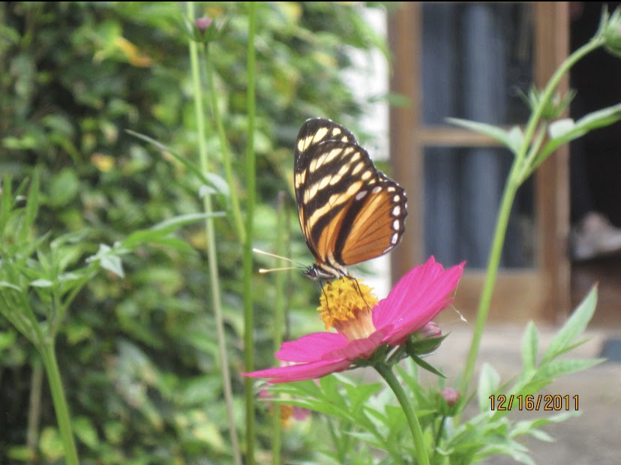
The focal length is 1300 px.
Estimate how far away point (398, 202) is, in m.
0.40
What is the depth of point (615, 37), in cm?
46.7
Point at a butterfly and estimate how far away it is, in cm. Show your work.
Location: (343, 200)
Edges: (318, 118), (360, 262)
Span in the image = √((360 − 318)² + (262 − 118)²) = 150 px
Real span ≈ 4.6 cm
Distance = focal length × real span ÷ span in the image = 1300 × 4.6 ÷ 150 = 39.9 cm
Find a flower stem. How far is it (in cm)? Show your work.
Location: (508, 198)
Edges: (460, 390), (598, 36)
Span in the image = √((598 − 460)² + (390 − 36)²) = 380 px
Real span ≈ 13.6 cm
Distance = focal length × real span ÷ span in the image = 1300 × 13.6 ÷ 380 = 46.5 cm
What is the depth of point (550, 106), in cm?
48.0
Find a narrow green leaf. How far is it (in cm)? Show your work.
Location: (174, 154)
Edges: (127, 129), (210, 183)
Span in the image = √((210 − 127)² + (183 − 129)²) = 99 px
Real span ≈ 3.3 cm
Distance = focal length × real span ÷ span in the image = 1300 × 3.3 ÷ 99 = 43.3 cm
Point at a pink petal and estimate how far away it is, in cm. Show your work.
Location: (301, 370)
Edges: (241, 373), (350, 364)
Span in the image = √((350 − 241)² + (373 − 364)²) = 109 px
Real span ≈ 2.8 cm
Distance = focal length × real span ÷ span in the image = 1300 × 2.8 ÷ 109 = 33.4 cm
